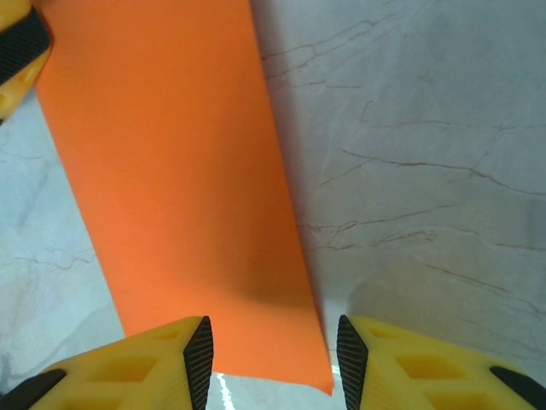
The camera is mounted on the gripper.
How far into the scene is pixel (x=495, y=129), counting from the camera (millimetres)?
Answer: 63 millimetres
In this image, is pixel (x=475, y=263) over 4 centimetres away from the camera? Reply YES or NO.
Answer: YES
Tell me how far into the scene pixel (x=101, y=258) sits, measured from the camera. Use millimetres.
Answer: 147 millimetres
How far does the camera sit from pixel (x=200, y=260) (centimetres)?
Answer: 11.6 centimetres
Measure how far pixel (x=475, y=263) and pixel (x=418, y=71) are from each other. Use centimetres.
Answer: 4.3 centimetres
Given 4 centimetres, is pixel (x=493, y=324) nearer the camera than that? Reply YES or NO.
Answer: NO
